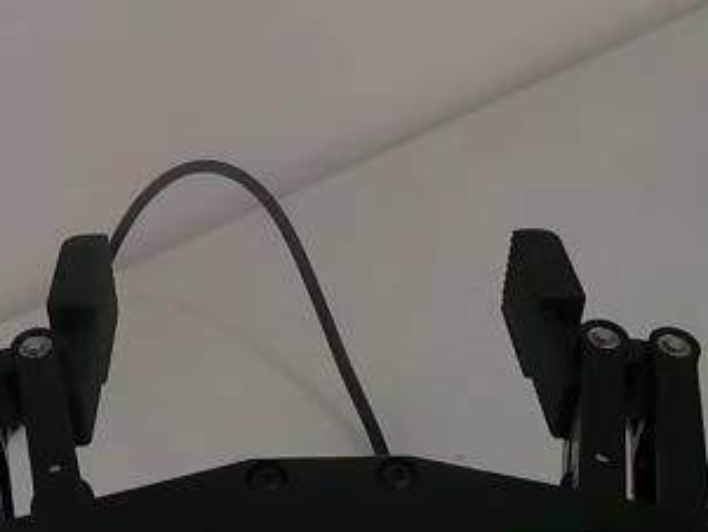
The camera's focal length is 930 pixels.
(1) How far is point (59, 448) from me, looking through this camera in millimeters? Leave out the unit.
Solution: 129
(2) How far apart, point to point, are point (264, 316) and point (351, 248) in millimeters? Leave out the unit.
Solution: 55
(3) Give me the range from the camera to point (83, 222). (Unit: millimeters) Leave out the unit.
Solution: 436
